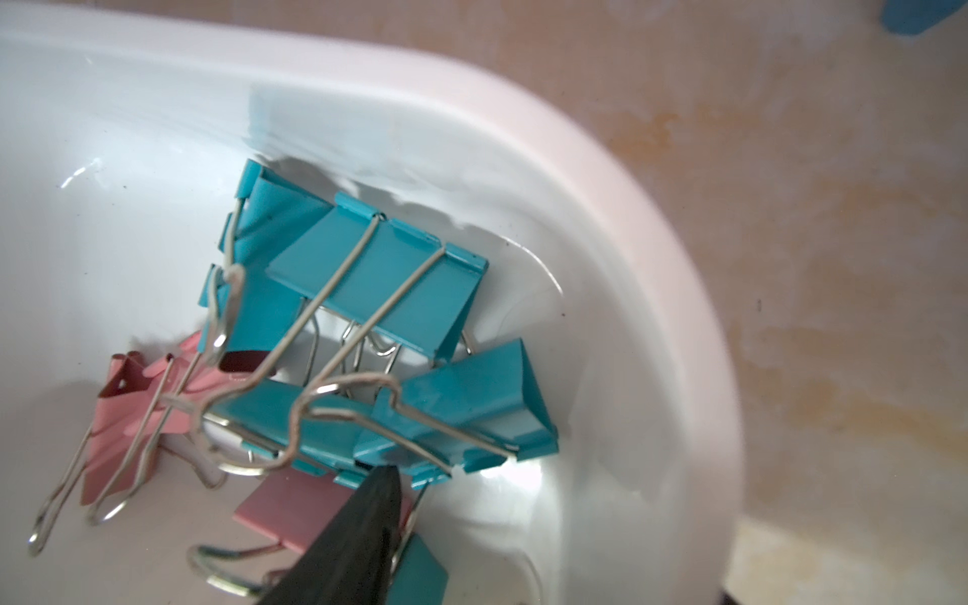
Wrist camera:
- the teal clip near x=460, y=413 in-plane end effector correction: left 1 centimeter; up 2 centimeters
